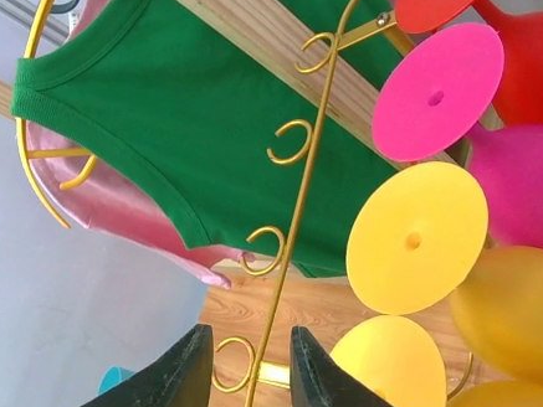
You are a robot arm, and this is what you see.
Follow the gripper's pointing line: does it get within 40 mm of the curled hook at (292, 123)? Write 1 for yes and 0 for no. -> 0
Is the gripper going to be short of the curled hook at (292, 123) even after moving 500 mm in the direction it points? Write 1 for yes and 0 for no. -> 0
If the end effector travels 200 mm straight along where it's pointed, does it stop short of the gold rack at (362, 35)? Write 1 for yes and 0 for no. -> 1
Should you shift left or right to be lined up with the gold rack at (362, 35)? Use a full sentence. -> For alignment with the gold rack at (362, 35), the direction of travel is right.
